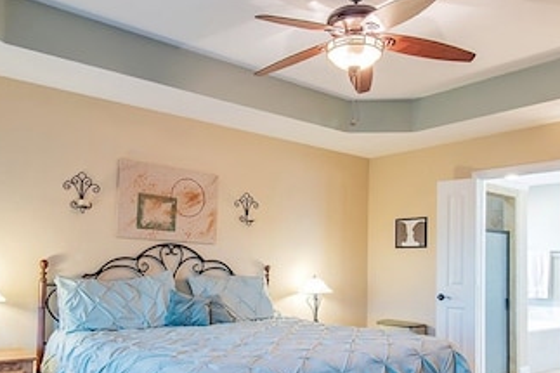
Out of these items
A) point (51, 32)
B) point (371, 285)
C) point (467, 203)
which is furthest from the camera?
point (371, 285)

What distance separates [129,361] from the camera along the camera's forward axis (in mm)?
2775

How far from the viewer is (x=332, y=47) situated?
302 centimetres

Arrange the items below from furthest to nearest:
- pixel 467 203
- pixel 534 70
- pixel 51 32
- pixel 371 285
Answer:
pixel 371 285 → pixel 467 203 → pixel 534 70 → pixel 51 32

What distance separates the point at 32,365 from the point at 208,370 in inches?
65.0

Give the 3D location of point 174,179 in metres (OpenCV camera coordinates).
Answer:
(-0.97, -0.04, 4.81)

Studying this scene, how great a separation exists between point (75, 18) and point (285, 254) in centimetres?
302

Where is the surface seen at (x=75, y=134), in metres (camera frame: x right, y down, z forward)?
(-1.66, -0.40, 4.31)

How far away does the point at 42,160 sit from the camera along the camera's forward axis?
13.5ft

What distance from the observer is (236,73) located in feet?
15.1

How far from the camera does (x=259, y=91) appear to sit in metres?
4.76

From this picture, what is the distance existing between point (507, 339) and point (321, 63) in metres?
4.21

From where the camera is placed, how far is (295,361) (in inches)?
102

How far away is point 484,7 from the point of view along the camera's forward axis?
3.54m

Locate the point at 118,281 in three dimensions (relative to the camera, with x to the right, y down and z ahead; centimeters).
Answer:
(-127, 76, 404)

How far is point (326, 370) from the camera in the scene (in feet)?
8.55

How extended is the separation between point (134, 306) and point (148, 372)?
1409mm

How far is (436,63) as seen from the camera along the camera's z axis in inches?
175

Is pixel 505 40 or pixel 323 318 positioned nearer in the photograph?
pixel 505 40

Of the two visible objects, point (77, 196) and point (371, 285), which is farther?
point (371, 285)

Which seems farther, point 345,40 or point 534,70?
point 534,70

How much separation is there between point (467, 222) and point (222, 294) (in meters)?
2.60

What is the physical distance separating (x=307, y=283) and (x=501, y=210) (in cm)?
273
